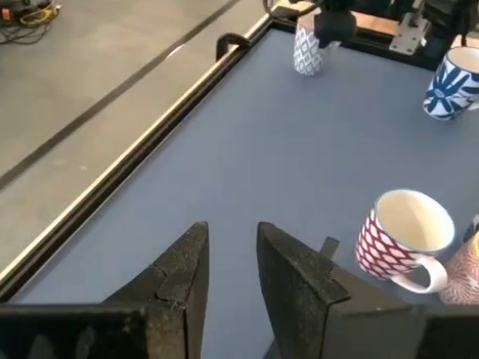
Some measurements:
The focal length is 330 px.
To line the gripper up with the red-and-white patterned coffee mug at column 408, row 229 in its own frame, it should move 245 mm to the right and 145 mm down.
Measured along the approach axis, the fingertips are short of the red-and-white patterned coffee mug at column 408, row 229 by 269 mm.
